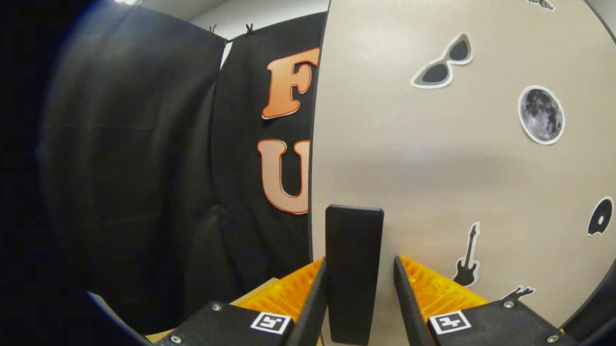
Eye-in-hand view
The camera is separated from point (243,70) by 954 mm.
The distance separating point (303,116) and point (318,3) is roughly 683 mm.
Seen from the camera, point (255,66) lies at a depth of 923 mm.
